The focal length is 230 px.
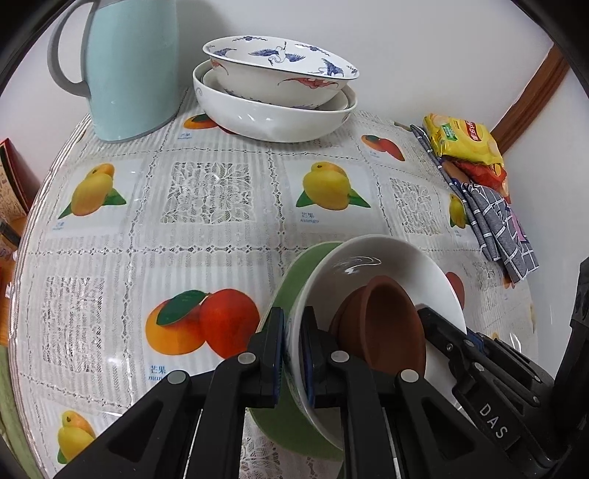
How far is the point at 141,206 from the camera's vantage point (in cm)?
16.4

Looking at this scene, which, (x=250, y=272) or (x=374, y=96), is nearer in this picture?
(x=250, y=272)

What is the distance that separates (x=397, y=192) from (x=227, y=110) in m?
0.217

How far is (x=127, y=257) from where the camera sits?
0.144m

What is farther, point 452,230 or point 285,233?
point 452,230

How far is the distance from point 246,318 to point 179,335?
4.9cm

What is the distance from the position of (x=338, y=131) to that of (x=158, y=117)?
24.5 centimetres

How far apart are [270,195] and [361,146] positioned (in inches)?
6.77

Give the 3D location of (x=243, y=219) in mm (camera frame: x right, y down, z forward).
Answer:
(-39, -31, 183)

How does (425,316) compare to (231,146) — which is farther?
(231,146)

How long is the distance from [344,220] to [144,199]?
187mm

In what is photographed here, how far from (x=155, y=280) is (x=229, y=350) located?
2.92 inches

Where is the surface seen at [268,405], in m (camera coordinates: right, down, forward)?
(-0.007, 0.051, 0.066)

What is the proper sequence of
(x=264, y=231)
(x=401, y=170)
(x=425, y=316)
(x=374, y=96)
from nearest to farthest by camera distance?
(x=425, y=316) → (x=264, y=231) → (x=401, y=170) → (x=374, y=96)

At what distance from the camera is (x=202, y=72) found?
0.177 meters

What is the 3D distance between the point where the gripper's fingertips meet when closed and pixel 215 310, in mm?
56

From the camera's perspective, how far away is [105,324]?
0.119 m

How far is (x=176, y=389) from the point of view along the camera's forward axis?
0.192 ft

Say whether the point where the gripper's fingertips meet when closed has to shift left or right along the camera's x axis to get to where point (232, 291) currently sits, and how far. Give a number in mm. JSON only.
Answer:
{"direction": "left", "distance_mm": 42}

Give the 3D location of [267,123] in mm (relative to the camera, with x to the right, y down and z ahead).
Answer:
(-21, -121, 180)

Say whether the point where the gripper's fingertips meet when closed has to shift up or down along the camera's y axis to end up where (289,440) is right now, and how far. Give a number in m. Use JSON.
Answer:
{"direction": "down", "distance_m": 0.059}

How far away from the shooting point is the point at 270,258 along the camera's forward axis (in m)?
0.176

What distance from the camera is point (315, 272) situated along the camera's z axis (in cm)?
9.8

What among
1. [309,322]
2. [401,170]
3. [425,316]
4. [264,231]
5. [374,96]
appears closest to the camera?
[309,322]

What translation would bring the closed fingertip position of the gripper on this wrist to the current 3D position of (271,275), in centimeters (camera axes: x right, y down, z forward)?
(-1.5, -2.1, 4.1)

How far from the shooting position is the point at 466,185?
0.289m

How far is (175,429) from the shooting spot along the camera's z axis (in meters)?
0.044
